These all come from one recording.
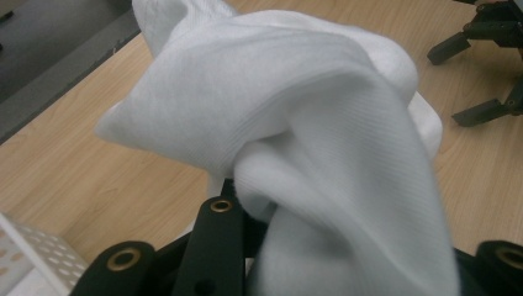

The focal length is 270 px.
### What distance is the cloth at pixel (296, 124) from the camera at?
72mm

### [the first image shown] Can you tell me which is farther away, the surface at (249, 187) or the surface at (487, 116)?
the surface at (487, 116)

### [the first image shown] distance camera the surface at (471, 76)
322mm

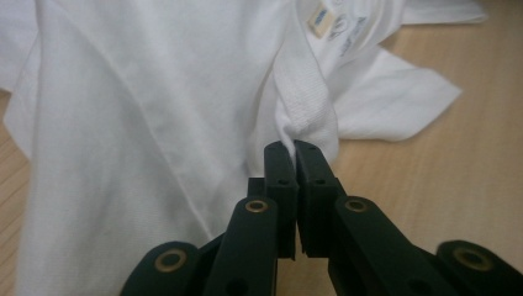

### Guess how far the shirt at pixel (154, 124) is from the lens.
125mm

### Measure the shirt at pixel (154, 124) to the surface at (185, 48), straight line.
48mm

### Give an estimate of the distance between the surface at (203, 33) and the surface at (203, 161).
77mm

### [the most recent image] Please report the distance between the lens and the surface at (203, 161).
113mm

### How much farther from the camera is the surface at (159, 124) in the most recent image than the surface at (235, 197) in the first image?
41mm

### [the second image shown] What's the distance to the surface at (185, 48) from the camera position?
144mm

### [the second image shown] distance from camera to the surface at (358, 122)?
126mm

